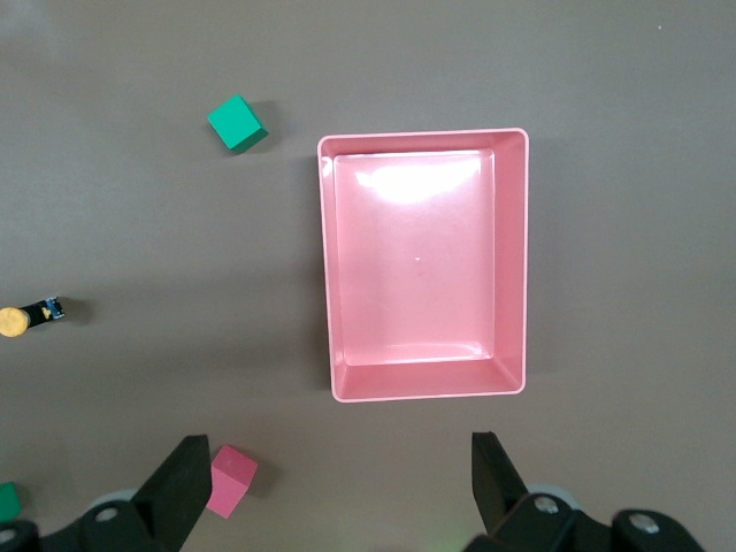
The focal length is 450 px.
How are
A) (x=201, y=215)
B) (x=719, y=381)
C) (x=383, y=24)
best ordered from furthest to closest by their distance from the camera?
1. (x=719, y=381)
2. (x=201, y=215)
3. (x=383, y=24)

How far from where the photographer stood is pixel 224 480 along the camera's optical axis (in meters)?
0.618

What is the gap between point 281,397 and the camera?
65.8cm

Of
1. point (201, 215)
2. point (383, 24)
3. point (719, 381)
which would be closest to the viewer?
point (383, 24)

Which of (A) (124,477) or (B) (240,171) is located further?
(A) (124,477)

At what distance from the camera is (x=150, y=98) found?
582 mm

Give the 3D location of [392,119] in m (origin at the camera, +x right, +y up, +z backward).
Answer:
(0.029, 0.211, -0.590)

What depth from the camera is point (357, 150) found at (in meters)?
0.577

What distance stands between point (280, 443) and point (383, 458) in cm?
15.9

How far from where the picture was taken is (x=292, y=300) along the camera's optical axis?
633 millimetres

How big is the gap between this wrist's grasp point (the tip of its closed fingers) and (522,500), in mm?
73

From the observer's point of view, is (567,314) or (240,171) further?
(567,314)

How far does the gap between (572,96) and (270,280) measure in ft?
1.568

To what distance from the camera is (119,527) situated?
0.324ft

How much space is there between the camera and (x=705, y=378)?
2.163 ft

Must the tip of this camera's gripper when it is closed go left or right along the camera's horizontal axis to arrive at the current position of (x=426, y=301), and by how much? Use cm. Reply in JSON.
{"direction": "right", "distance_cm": 9.0}

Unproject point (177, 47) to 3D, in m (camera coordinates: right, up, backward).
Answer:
(-0.250, 0.299, -0.572)

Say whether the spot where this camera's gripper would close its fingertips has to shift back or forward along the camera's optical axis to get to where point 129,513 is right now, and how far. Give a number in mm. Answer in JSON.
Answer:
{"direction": "back", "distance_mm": 59}

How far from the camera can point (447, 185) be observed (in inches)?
23.91

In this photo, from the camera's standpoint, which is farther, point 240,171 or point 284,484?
point 284,484

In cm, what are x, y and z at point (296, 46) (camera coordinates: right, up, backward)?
(-9.7, 30.0, -57.3)

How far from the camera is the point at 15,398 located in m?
0.653

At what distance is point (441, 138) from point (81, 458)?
70.1cm

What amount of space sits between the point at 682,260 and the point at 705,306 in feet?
0.261

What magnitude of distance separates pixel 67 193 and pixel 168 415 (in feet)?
1.133

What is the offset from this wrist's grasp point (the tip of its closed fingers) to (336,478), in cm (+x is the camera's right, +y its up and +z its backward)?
(-4.2, -25.0, -51.9)

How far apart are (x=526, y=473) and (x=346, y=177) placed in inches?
20.58
